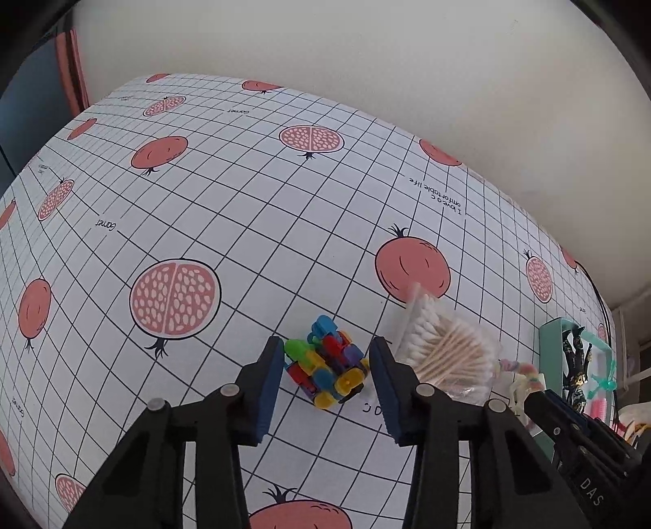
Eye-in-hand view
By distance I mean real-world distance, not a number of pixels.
Now find how far the spot at pixel (114, 321) is from the spot at pixel (330, 396).
~158 millimetres.
For this image, determine the depth of the spot at pixel (437, 307).
~160 millimetres.
Along the viewing direction, how far away is the spot at pixel (250, 358)?
~144 millimetres.
What's the distance from my viewpoint to the spot at pixel (437, 315)?
~154 millimetres.
Say the depth of the spot at pixel (290, 482).
~113 millimetres.
Please tell me the depth of the spot at pixel (114, 321) as seen from the camera.
~132 millimetres.
Need depth of the spot at pixel (164, 372) from the camera.
~128 millimetres.
